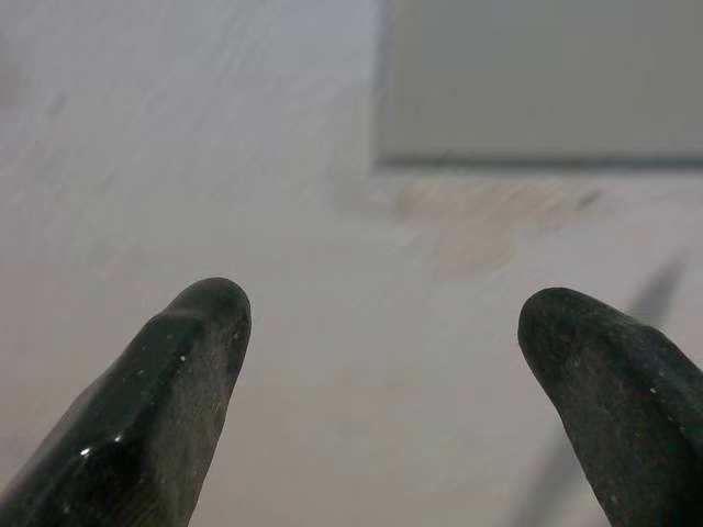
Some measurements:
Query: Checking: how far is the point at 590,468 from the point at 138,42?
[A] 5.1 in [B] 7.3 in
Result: [B]
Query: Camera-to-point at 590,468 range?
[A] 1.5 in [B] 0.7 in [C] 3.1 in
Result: [C]
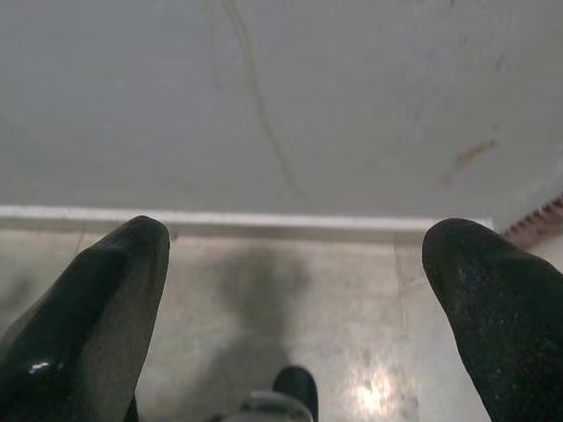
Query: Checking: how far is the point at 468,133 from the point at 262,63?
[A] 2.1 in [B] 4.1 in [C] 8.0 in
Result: [C]
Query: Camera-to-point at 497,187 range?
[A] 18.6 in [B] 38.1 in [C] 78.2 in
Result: [A]
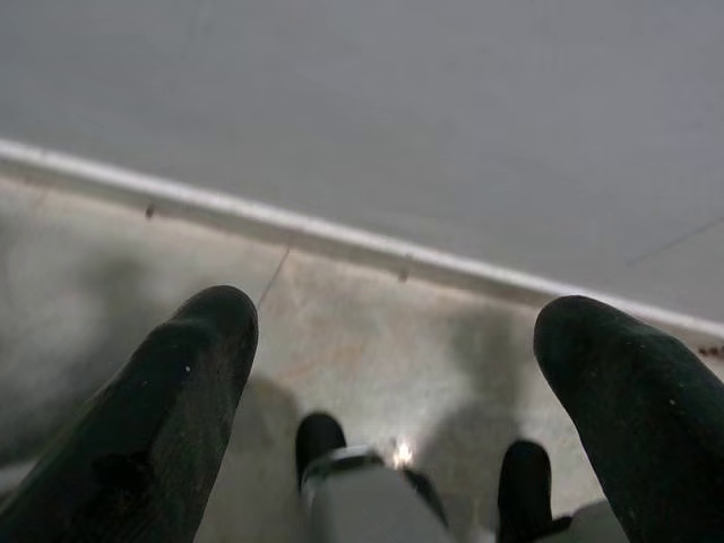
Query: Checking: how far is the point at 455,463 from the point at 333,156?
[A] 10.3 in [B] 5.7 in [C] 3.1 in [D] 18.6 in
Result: [D]
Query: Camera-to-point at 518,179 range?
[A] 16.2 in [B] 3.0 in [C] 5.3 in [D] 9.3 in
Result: [A]
